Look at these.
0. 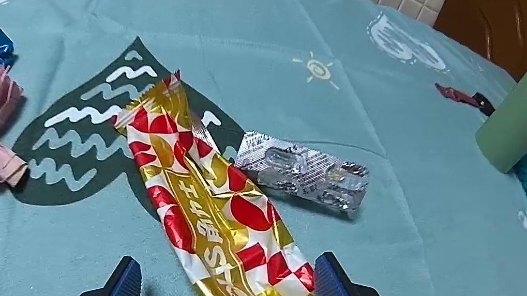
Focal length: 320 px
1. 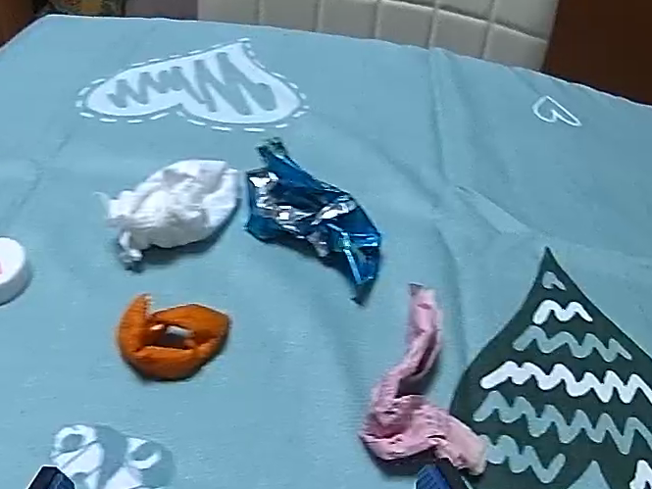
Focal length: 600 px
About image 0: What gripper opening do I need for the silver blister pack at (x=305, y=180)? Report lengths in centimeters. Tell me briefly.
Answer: The estimated width of the silver blister pack at (x=305, y=180) is 2.7 centimeters.
